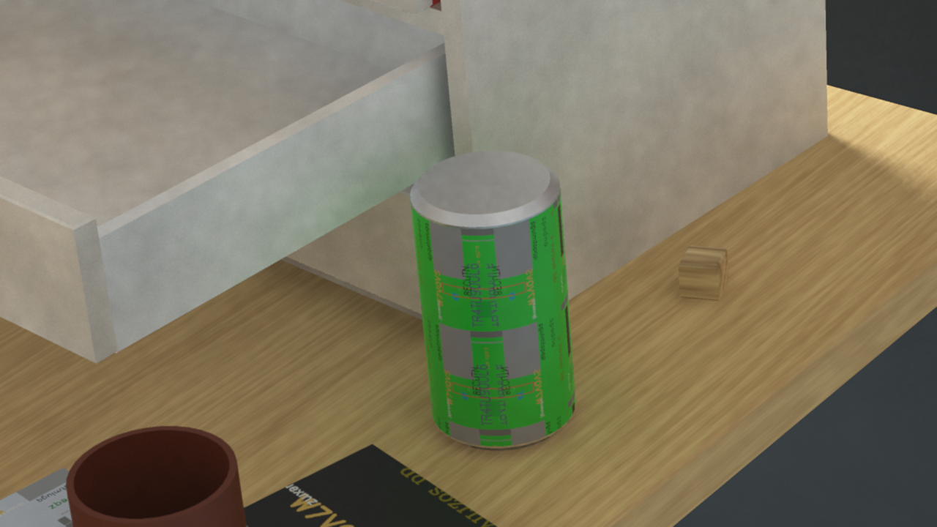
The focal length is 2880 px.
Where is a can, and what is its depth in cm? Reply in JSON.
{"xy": [494, 298], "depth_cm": 125.3}
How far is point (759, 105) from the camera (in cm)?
147.7
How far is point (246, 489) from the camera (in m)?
1.287
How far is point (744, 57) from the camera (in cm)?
145.4
